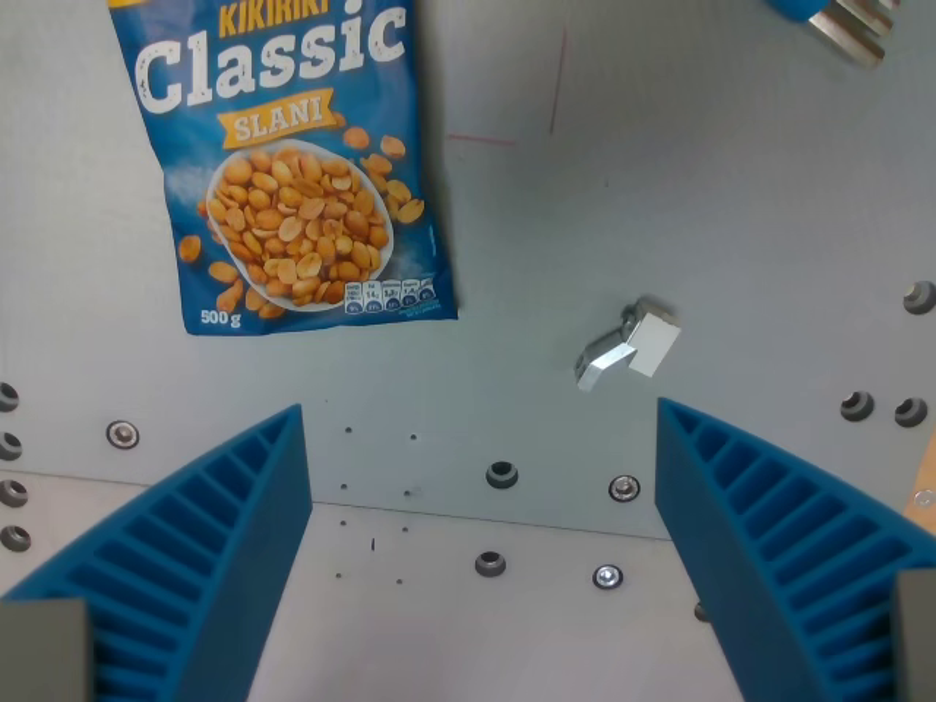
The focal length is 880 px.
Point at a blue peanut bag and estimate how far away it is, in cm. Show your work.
Location: (278, 103)
Edges: (164, 176), (419, 139)
Span in pixels = √((419 - 164)² + (176 - 139)²) = 258 px
Physical span ≈ 10.4 cm
Depth = focal length · physical span / span in pixels = 880 · 10.4 / 258 = 35.5 cm
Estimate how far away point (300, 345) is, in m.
0.394
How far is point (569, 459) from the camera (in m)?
0.422
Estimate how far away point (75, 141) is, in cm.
35.6
